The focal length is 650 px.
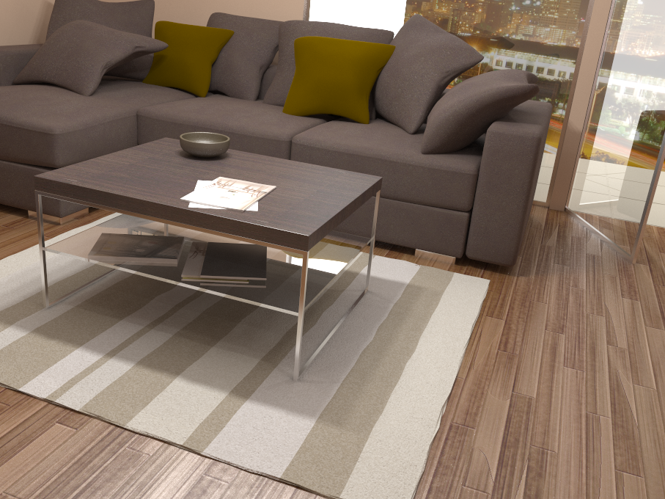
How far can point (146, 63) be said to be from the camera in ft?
14.8

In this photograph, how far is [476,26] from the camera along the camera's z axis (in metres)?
4.42

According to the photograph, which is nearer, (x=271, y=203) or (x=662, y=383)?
(x=271, y=203)

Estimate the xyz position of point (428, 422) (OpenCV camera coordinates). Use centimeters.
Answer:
(32, 57, 215)

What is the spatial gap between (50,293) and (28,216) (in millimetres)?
1019

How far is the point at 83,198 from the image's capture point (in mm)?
2369

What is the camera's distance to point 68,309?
2.63 meters

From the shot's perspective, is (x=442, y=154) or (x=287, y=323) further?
(x=442, y=154)

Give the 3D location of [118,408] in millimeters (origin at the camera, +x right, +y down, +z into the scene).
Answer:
(-677, 502, 2069)

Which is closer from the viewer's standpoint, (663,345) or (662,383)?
(662,383)

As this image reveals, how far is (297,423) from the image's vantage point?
6.83ft

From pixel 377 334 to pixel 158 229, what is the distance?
1.05m

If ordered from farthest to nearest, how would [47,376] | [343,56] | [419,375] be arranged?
[343,56]
[419,375]
[47,376]

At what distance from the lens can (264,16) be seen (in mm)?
4875

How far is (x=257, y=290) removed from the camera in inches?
92.4

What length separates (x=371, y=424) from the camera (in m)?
2.11

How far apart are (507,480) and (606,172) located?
269 cm

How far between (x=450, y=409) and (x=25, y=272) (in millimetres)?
1940

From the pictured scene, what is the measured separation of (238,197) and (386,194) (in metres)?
1.23

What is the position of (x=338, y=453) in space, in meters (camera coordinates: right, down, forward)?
(0.02, 0.61, 1.97)

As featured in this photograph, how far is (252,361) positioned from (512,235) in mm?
1569

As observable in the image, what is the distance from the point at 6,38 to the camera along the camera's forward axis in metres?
4.63

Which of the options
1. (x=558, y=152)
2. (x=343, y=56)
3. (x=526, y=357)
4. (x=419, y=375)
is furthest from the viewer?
(x=558, y=152)
